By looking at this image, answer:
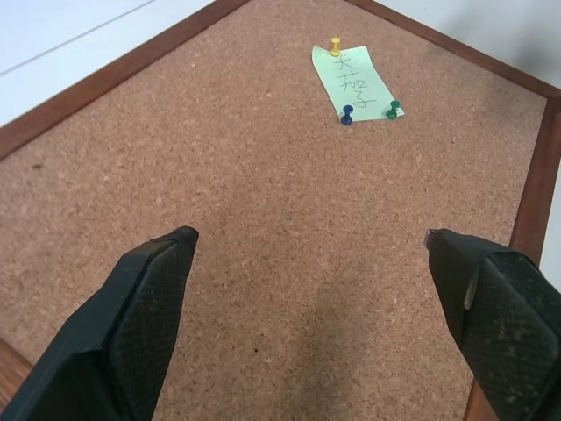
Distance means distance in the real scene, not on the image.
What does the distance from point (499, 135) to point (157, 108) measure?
0.24 meters

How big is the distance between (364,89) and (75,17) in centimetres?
22.8

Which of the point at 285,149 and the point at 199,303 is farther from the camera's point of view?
the point at 285,149

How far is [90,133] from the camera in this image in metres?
0.20

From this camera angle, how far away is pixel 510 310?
0.07 meters

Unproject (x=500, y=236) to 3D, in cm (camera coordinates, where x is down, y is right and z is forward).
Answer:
(1.4, 13.1, 20.4)

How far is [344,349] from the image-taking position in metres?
0.15

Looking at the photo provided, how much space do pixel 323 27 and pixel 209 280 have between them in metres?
0.24

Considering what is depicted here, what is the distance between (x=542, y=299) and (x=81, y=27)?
12.56 inches

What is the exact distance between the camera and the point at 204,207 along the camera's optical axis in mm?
183

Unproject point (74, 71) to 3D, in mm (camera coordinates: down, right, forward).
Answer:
(-96, -140, 232)

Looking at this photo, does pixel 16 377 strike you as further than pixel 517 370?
Yes

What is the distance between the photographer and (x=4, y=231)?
0.16 metres

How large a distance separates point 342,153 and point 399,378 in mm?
129

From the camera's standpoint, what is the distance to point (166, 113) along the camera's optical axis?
21.3cm

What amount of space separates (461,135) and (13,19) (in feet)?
1.10

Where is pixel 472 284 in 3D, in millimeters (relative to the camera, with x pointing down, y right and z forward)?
(16, 44, 78)

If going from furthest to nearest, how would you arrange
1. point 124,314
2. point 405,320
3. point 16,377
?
point 405,320
point 16,377
point 124,314

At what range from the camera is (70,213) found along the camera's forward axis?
0.17 metres

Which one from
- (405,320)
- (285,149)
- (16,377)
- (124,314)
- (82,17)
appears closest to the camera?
(124,314)

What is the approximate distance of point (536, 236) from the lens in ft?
0.68

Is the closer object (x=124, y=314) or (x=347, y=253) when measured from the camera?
(x=124, y=314)

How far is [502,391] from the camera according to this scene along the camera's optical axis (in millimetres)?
68
